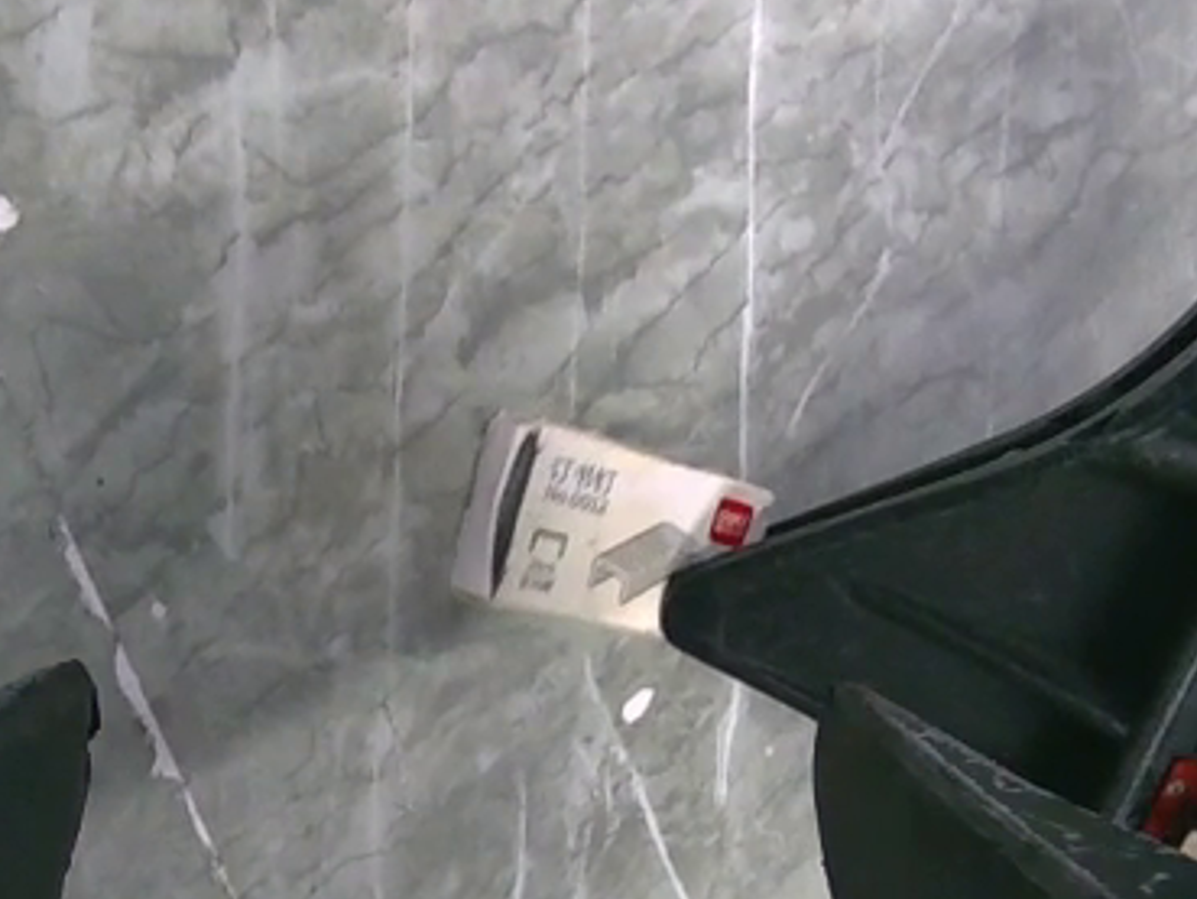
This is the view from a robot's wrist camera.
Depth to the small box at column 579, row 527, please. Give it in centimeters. Roughly 21.7 centimeters from the viewpoint.
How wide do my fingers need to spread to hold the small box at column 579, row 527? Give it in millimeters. Around 42 millimeters across.
